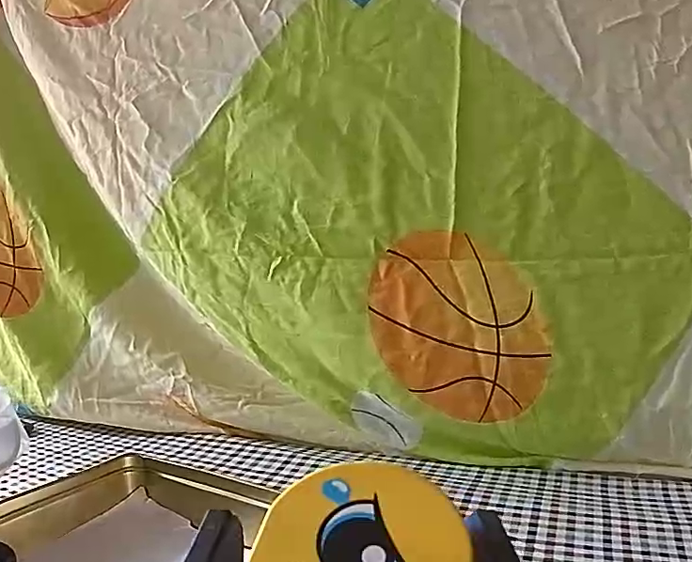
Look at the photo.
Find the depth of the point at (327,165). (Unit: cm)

48.7

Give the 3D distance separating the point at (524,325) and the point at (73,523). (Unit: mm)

369

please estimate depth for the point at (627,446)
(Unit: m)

0.437

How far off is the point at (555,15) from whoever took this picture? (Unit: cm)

43.5

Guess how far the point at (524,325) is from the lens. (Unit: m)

0.453

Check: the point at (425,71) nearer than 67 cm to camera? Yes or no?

Yes

